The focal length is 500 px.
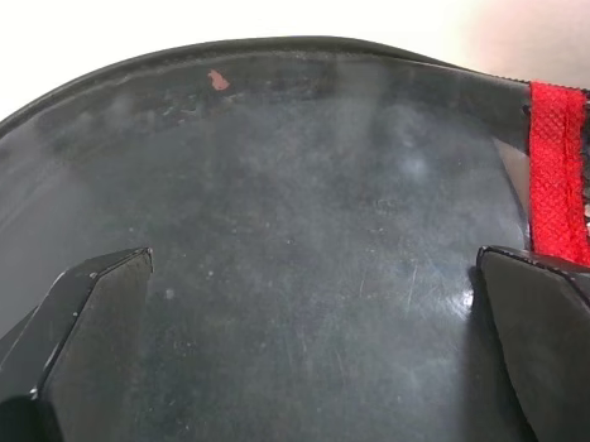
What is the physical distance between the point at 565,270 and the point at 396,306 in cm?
3.4

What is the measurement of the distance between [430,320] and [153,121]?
0.279ft

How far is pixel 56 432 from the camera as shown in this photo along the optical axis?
0.196ft

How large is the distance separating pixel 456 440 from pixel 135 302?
66 mm

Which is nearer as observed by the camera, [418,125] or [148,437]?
[148,437]

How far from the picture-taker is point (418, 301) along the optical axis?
0.104 m

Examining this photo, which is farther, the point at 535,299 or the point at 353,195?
the point at 353,195

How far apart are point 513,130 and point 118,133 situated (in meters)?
0.100

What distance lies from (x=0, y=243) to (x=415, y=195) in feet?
0.315

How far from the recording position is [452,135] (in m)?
0.125

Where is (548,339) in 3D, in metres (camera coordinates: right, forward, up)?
(0.041, 0.081, -0.019)

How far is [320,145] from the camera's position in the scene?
12.6 centimetres

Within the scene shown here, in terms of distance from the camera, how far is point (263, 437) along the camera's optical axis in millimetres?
92

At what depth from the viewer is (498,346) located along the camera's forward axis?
101 mm

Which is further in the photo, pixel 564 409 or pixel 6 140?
pixel 6 140

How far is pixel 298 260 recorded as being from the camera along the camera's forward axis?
10.9 centimetres

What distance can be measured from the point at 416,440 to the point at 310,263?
40mm

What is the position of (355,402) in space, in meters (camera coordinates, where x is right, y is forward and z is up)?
(0.011, 0.094, -0.034)

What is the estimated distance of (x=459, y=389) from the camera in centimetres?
9.6

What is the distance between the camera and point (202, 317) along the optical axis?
0.102 metres

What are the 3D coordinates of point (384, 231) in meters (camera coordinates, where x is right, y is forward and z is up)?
(0.020, 0.113, -0.002)
